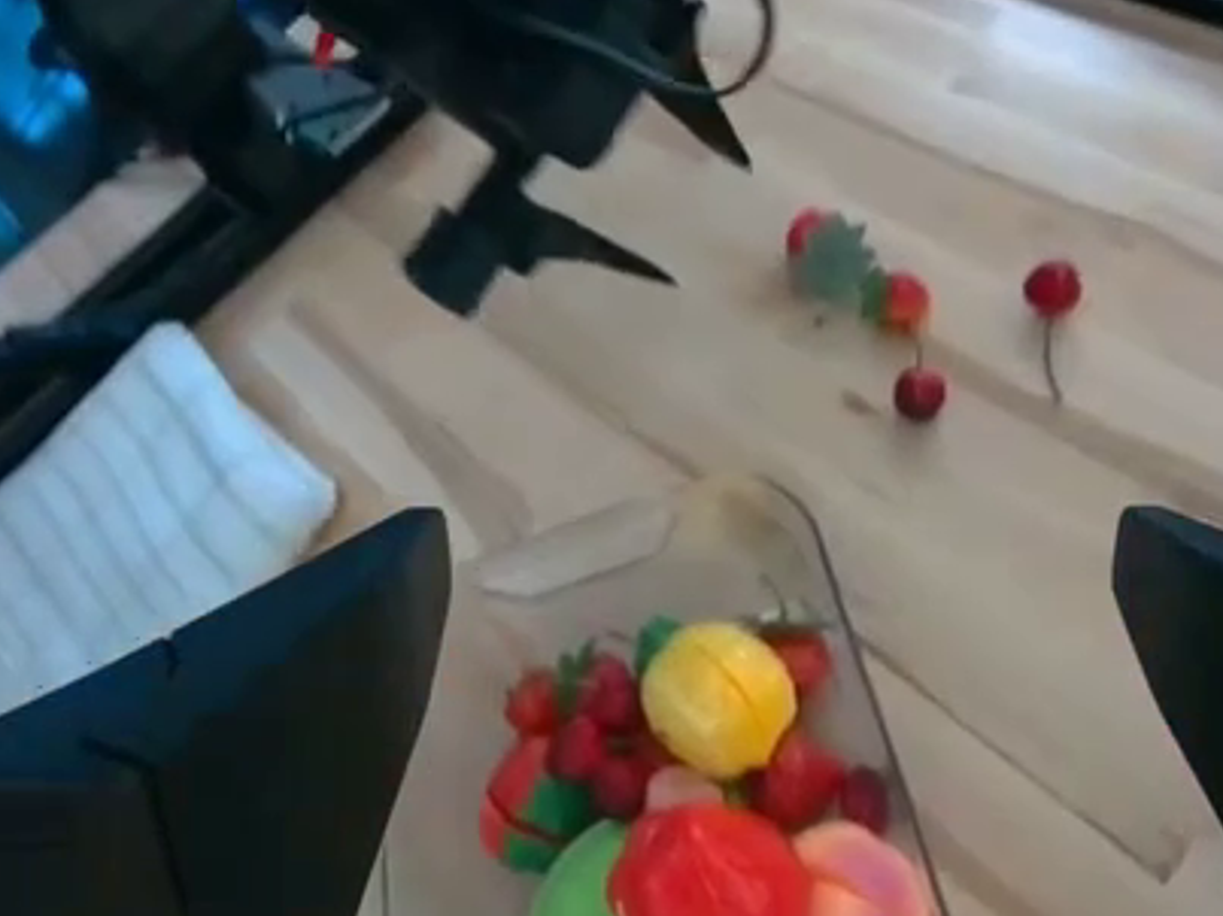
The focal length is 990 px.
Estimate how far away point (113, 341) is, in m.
0.55
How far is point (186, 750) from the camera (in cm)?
6.0
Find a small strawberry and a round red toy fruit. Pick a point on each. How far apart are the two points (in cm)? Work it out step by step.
Small strawberry: pixel (578, 750), depth: about 35.6 cm
Round red toy fruit: pixel (711, 875), depth: about 29.2 cm
Difference in the image plane: about 5.0 cm
Depth difference = 35.6 - 29.2 = 6.4 cm
Straight-line distance = sqrt(difference in the image plane^2 + depth difference^2) = sqrt(5.0^2 + 6.4^2) = 8.1 cm
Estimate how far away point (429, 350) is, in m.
0.54
